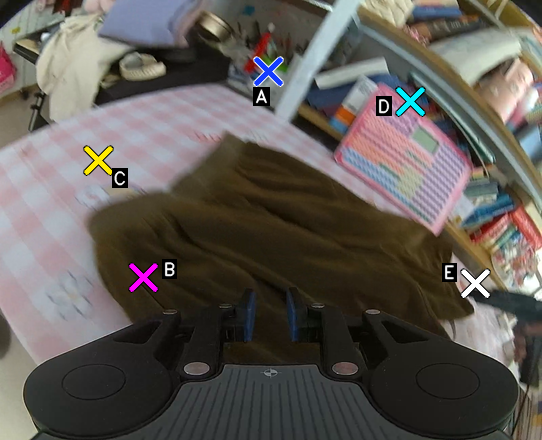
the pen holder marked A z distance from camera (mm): 538
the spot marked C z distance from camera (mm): 233
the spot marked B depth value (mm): 165
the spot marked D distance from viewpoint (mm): 472
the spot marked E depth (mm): 501
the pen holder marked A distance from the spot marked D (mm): 353
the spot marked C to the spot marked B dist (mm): 171
